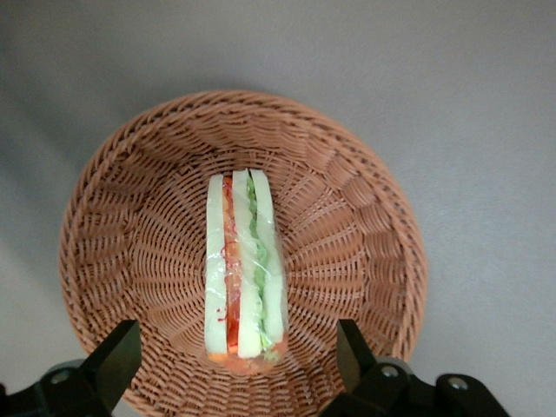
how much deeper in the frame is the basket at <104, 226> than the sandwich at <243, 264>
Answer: 7.4 cm.
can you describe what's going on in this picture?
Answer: a wrapped sandwich with white bread and red and green fillings is lying in a round brown woven basket. the basket sits on a plain grey surface, and two black gripper fingers poke in from the bottom of the view.
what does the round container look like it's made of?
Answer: woven wicker or rattan
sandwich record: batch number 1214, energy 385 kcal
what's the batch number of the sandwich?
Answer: 1214
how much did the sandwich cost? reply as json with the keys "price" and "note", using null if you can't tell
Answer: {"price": null, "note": "can't tell the price from the photo"}
